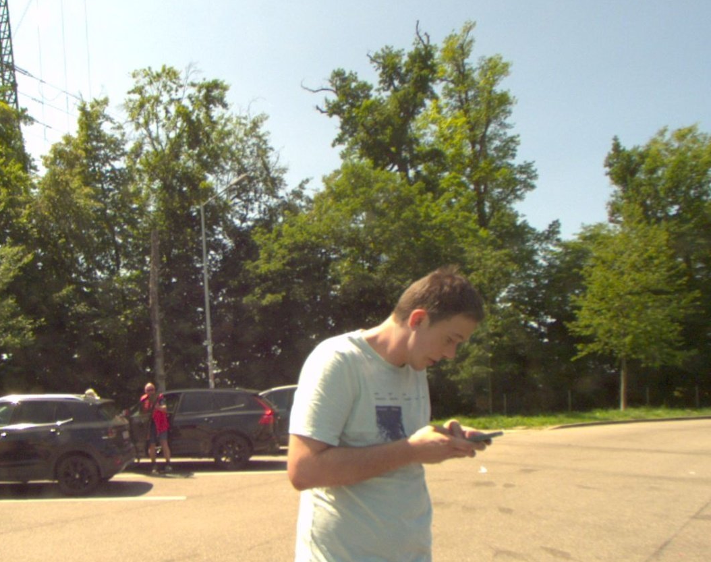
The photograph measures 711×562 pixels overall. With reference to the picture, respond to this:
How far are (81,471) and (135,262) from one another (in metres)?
21.3

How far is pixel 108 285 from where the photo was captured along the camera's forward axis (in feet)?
90.4

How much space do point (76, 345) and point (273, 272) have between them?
896cm

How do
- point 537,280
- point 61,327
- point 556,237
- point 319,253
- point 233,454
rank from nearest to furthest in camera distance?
1. point 233,454
2. point 61,327
3. point 319,253
4. point 537,280
5. point 556,237

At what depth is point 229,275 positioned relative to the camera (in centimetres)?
2901

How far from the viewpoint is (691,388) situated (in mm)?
44071

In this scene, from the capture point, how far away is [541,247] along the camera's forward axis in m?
44.4

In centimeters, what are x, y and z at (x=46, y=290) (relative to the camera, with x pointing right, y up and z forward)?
(-1280, -12, 2360)

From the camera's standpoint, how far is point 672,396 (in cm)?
4286

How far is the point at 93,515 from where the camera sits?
24.5 ft

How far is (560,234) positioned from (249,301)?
81.4 feet

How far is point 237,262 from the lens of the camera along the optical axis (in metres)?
28.2

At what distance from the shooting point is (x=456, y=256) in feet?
100

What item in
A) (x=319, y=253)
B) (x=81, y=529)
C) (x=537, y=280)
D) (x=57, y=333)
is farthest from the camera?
(x=537, y=280)

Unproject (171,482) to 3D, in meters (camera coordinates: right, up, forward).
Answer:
(-3.42, -3.67, 10.61)

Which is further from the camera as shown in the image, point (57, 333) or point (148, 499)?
point (57, 333)

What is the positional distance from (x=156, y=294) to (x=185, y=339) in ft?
14.2

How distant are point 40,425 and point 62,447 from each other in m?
1.19

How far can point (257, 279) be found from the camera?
2762 centimetres

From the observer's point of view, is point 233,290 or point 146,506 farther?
point 233,290

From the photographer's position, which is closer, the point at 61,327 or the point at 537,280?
the point at 61,327

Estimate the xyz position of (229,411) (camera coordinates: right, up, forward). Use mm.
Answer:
(-2523, -2519, 11744)

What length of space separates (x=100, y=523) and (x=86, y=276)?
1908 cm
